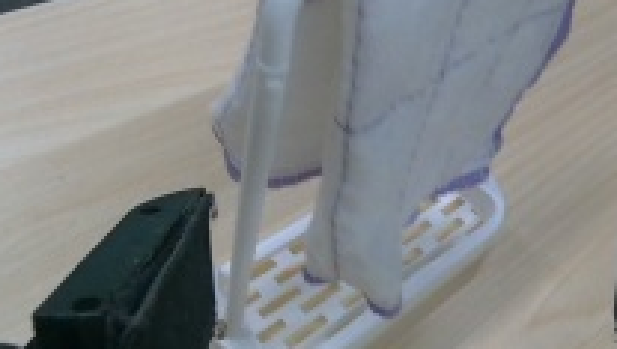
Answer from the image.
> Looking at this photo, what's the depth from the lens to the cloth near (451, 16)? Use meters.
0.171m
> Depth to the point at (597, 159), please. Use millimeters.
395mm
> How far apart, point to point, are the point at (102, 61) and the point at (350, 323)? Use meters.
0.225m
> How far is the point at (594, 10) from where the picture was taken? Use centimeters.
52.1cm
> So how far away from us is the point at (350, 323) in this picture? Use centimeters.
26.7cm
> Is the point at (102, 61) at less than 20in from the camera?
Yes
